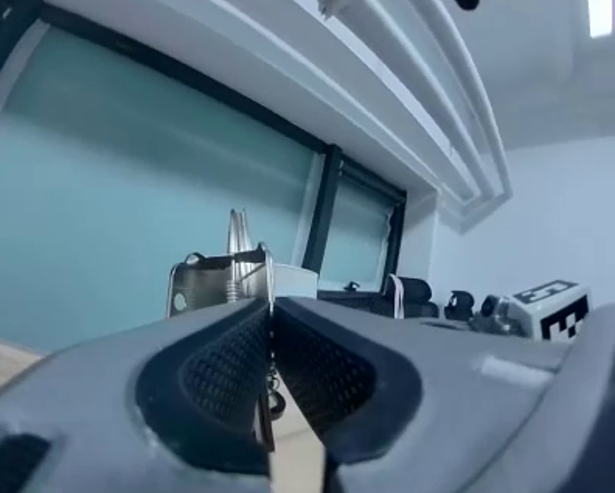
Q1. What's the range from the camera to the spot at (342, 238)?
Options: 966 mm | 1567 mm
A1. 1567 mm

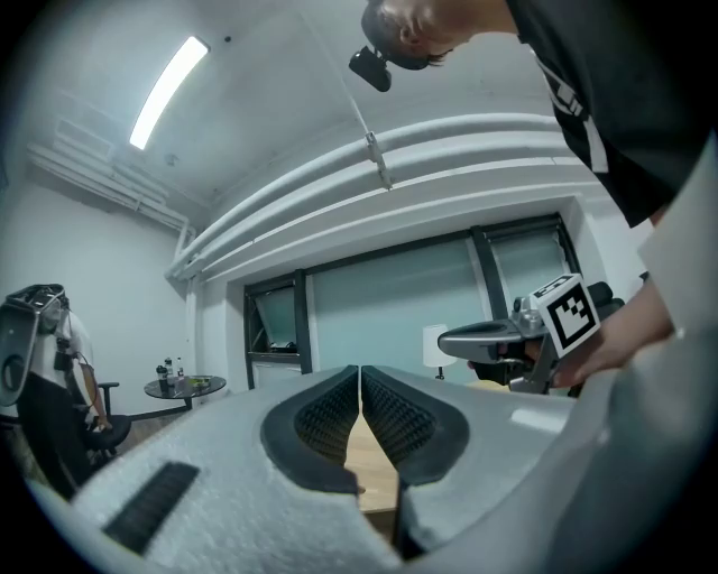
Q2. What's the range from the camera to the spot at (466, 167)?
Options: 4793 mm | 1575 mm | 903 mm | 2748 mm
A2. 903 mm

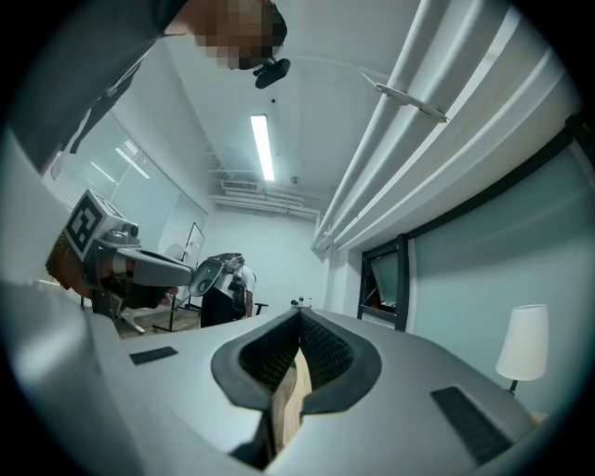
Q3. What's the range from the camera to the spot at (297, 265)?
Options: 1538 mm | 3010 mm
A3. 3010 mm

